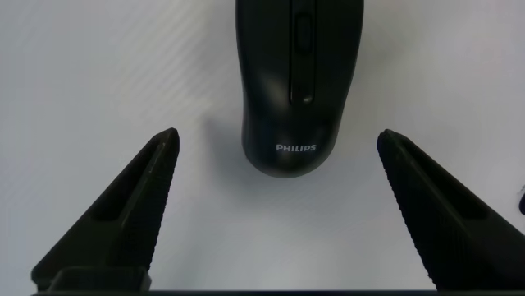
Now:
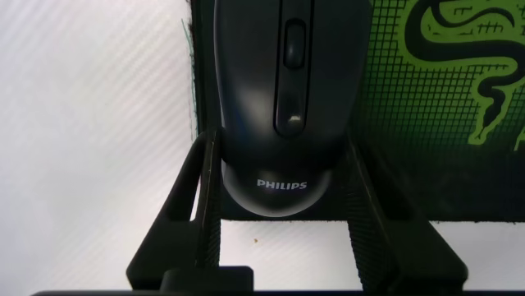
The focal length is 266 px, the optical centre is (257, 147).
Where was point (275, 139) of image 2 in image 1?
moved
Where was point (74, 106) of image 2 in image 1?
[463, 130]
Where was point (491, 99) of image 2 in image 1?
out of view
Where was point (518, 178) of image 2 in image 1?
out of view
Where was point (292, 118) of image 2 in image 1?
moved
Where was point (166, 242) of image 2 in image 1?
on the gripper
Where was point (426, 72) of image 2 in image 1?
out of view
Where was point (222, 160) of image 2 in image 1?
on the gripper
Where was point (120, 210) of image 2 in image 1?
hidden
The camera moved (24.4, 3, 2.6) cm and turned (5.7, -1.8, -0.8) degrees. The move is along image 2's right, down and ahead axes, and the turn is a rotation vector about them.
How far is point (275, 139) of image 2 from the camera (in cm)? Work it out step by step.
Same point in image 1: it moved, so can't triangulate
Depth by eye ≈ 10.1 cm
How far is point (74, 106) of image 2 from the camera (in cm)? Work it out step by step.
Same point in image 1: (463, 130)
Lens distortion: small
With the camera's turn undone = (463, 130) rotated by (-5.7, 1.8, 0.8) degrees = (477, 159)
Shift in x = 477 − 74 = 403 px
Pixels from centre = 477 − 257 = 220 px
Depth = (focal length × move right − pixels from centre × move ahead) ÷ shift = (266 × 24.4 − 220 × 2.6) ÷ 403 = (6490.4 − 572) ÷ 403 = 5918.4 ÷ 403 = 14.7 cm
